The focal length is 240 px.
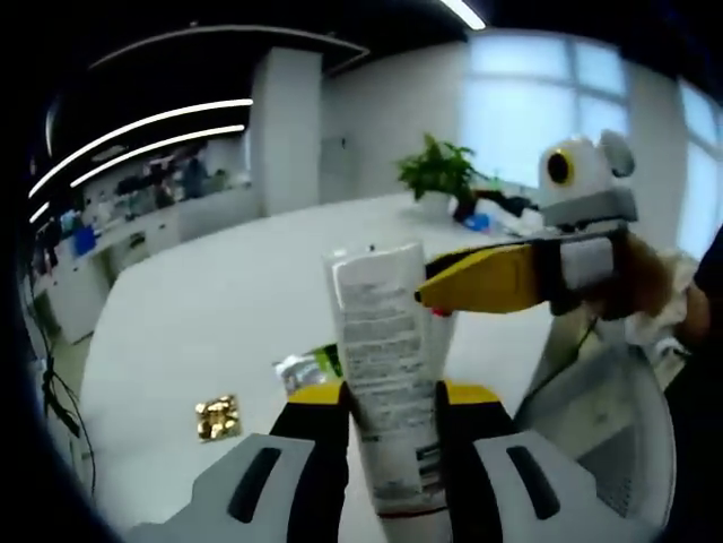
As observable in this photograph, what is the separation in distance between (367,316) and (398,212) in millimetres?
1081

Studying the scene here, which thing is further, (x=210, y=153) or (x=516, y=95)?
(x=210, y=153)

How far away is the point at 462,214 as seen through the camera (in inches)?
39.12

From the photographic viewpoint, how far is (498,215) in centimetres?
85.1

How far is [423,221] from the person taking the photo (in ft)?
3.244

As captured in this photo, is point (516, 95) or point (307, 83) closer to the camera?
point (516, 95)

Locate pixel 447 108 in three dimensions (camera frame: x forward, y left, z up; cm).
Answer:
(187.4, -61.2, 167.9)

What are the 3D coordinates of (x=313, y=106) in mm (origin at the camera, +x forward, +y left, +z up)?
(2153, 834, 1973)

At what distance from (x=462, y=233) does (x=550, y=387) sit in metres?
0.690

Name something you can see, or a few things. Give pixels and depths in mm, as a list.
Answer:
- white tube [388,385]: 98 mm
- table [215,306]: 406 mm

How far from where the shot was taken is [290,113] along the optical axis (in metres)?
2.023

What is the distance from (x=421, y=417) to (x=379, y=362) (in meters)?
0.035

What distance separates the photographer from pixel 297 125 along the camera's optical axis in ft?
7.063

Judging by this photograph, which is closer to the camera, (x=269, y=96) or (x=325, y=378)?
(x=325, y=378)

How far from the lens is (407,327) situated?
0.310 feet

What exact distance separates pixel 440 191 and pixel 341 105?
277.1 centimetres

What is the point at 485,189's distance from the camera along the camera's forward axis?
3.240 feet

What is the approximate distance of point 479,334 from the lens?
37.5 centimetres
